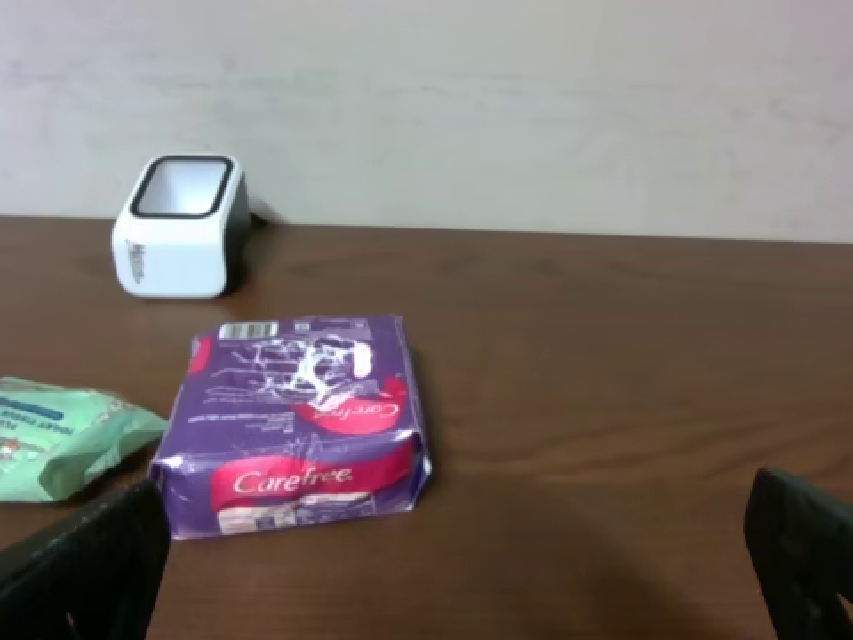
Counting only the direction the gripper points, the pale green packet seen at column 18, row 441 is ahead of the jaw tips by 16 centimeters.
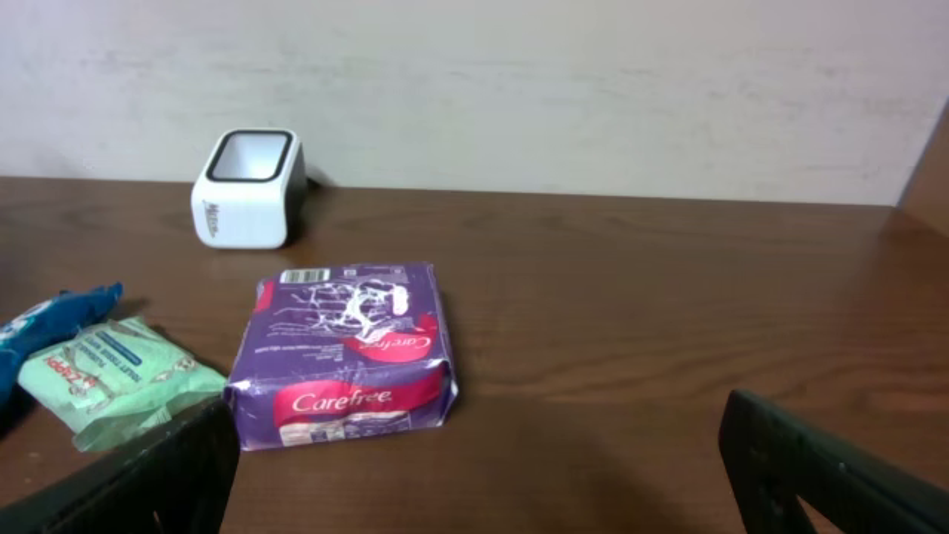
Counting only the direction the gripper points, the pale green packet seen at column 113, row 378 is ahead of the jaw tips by 16 centimeters.
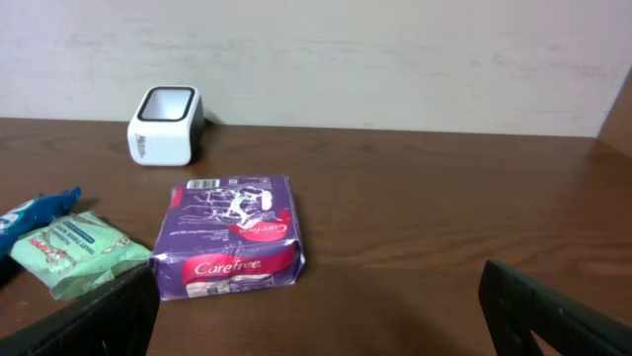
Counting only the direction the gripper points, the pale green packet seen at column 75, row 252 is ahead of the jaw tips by 16 centimeters.
